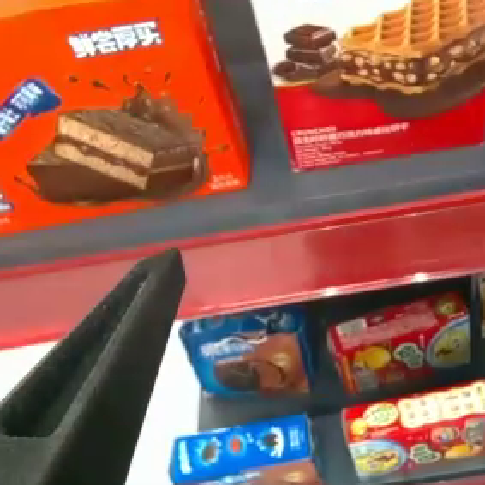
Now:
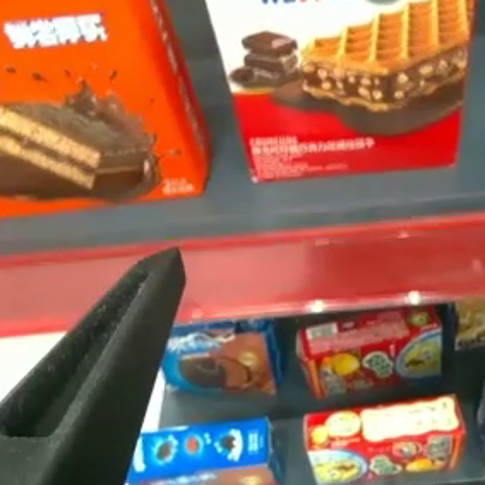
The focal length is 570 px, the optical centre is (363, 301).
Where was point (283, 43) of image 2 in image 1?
[323, 35]
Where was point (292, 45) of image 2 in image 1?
[331, 36]
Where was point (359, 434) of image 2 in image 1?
[397, 423]
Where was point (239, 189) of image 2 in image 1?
[281, 179]
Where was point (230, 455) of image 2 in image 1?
[273, 452]
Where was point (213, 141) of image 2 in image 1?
[254, 135]
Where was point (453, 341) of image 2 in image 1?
[480, 328]
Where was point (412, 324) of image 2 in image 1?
[439, 314]
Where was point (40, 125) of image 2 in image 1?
[98, 131]
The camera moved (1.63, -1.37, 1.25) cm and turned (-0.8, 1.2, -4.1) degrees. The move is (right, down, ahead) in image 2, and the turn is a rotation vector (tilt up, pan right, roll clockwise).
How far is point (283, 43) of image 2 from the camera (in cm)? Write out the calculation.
Match in image 1: (323, 35)
Lens distortion: small
Corrected for the turn = (323, 35) rotated by (0.8, -1.2, 4.1) degrees = (330, 22)
Disparity in x = 330 − 283 = 47 px
Pixels from centre = 330 − 363 = -33 px
Depth = (focal length × move right − pixels from centre × move ahead) / disparity = (570 × 1.63 − (-33) × 1.25) / 47 = (929.1 − (-41.25)) / 47 = 970.35 / 47 = 20.6 cm
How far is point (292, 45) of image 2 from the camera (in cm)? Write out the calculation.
Match in image 1: (331, 36)
Lens distortion: small
Corrected for the turn = (331, 36) rotated by (0.8, -1.2, 4.1) degrees = (338, 24)
Disparity in x = 338 − 292 = 46 px
Pixels from centre = 338 − 363 = -25 px
Depth = (focal length × move right − pixels from centre × move ahead) / disparity = (570 × 1.63 − (-25) × 1.25) / 46 = (929.1 − (-31.25)) / 46 = 960.35 / 46 = 20.9 cm
